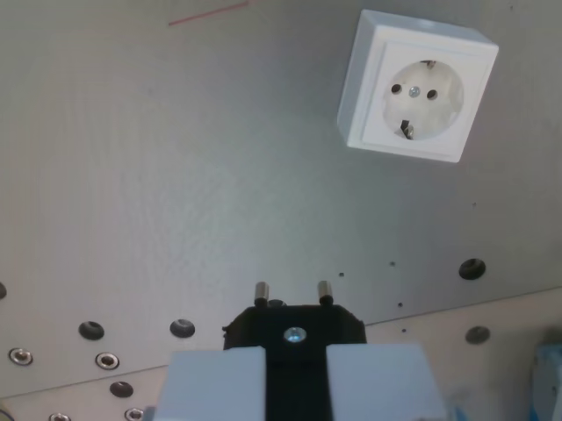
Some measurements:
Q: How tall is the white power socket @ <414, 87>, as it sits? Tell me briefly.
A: The white power socket @ <414, 87> stands 0.053 m high.
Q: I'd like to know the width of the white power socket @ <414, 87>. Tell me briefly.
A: A grasp on the white power socket @ <414, 87> requires a jaw opening of about 0.071 m.
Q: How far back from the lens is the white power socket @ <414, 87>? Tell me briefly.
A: The range from the camera to the white power socket @ <414, 87> is 0.278 m.
